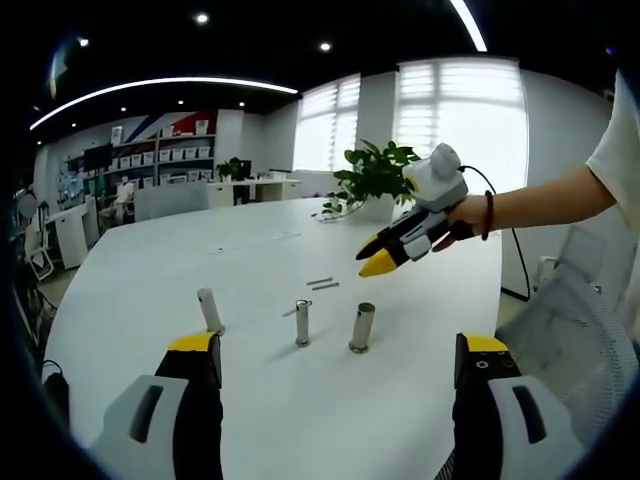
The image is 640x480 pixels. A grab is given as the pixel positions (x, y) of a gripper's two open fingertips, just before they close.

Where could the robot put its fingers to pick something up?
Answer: [[345, 324], [380, 330]]

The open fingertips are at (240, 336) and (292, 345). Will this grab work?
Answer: No

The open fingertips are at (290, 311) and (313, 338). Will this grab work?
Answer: Yes

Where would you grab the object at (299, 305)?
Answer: [[291, 327], [313, 319]]

